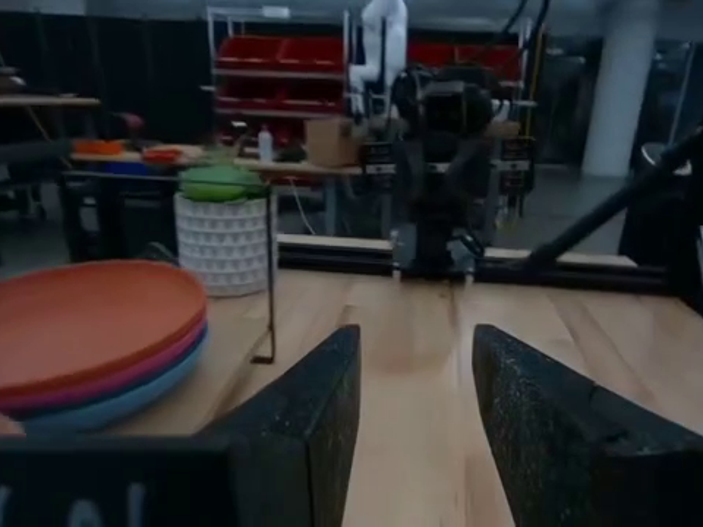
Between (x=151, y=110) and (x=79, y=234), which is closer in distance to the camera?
(x=79, y=234)

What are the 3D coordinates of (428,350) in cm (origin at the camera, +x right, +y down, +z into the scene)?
(8.1, 9.1, 49.0)

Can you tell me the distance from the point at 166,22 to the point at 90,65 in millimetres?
778

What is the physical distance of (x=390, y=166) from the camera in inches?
21.12

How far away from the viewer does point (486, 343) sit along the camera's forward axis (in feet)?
0.307

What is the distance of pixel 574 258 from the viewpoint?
74.2 cm

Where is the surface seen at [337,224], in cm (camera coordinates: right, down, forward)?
(-8.9, -26.6, 327.0)

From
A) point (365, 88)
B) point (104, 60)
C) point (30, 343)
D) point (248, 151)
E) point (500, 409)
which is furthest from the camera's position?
point (104, 60)

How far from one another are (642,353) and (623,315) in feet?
0.350

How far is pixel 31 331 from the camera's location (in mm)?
351

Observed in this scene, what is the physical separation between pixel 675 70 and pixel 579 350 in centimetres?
554.7

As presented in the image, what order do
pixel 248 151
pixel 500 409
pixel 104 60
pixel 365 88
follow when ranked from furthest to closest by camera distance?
pixel 104 60
pixel 248 151
pixel 365 88
pixel 500 409

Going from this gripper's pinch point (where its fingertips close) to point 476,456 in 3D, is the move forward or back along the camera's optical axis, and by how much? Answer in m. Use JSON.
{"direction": "forward", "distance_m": 0.225}

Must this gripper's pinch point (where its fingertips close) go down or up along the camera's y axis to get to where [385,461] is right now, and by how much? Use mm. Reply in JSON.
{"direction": "down", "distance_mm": 118}

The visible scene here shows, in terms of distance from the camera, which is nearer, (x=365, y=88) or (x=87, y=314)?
(x=87, y=314)

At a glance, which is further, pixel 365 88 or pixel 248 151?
pixel 248 151

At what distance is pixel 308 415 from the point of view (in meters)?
0.065

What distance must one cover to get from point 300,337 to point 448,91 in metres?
0.306

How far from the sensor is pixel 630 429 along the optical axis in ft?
0.191

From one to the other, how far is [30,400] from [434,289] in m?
0.488

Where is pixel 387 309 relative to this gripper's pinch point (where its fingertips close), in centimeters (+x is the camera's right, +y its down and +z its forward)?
(2.8, 3.7, 48.1)

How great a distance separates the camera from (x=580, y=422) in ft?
0.199

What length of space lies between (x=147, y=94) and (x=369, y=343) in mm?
4427

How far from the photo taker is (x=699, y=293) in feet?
2.041

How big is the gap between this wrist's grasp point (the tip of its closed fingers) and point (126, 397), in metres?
0.253

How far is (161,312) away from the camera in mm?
374

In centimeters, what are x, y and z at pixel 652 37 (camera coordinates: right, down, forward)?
(303.1, -228.1, 456.4)
